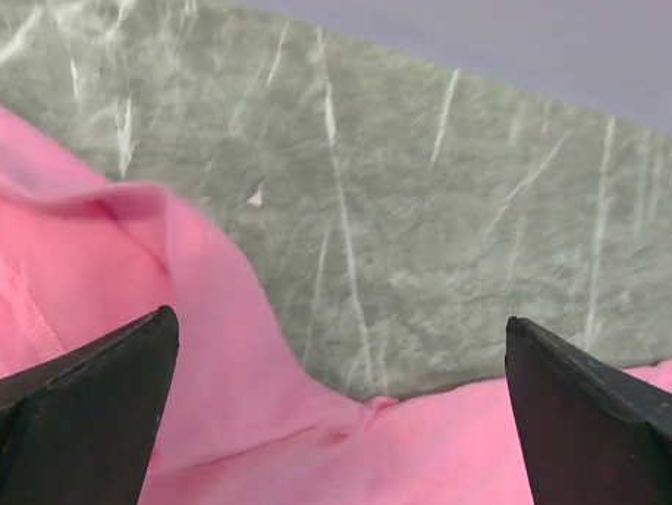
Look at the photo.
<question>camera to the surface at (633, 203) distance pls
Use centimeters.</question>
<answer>~41.2 cm</answer>
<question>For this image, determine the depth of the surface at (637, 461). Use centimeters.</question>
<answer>~7.5 cm</answer>
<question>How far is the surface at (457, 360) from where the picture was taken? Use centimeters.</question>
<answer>~31.1 cm</answer>
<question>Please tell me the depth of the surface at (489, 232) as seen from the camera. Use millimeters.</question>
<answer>~336 mm</answer>
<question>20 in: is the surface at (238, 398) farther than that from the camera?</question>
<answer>nope</answer>
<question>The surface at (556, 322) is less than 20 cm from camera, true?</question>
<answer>nope</answer>
